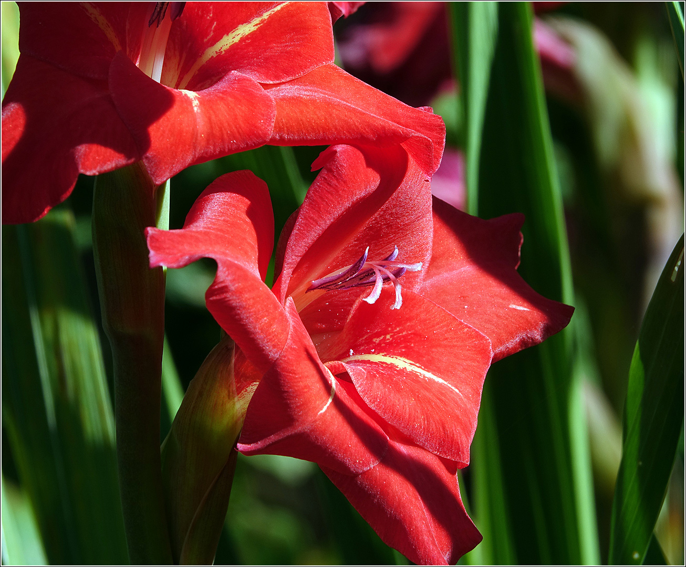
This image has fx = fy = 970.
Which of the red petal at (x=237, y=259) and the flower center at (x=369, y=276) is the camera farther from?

I'd go with the flower center.

